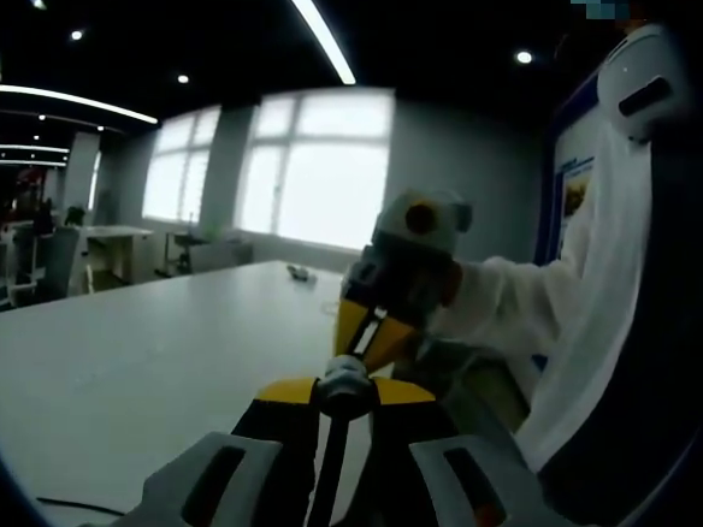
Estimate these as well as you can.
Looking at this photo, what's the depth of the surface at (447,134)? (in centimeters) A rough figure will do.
214 centimeters
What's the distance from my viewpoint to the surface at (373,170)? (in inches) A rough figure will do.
94 inches
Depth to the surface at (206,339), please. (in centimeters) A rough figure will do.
66 centimeters
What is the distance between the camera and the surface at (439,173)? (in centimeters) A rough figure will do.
221 centimeters
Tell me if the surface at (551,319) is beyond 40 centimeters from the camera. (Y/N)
N
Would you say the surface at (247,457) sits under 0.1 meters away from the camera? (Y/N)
Y
